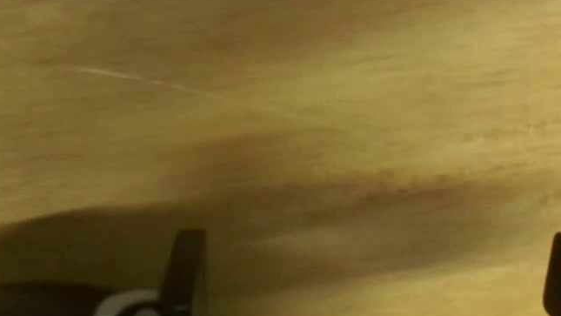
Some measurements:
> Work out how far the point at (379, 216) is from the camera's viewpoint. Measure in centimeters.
about 19.6 cm
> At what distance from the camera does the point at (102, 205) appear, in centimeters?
about 18.8 cm
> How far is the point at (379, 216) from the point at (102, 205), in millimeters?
about 84 mm
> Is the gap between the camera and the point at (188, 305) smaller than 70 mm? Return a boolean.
false
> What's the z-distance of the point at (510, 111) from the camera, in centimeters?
about 18.6 cm
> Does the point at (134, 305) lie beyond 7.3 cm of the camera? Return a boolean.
true
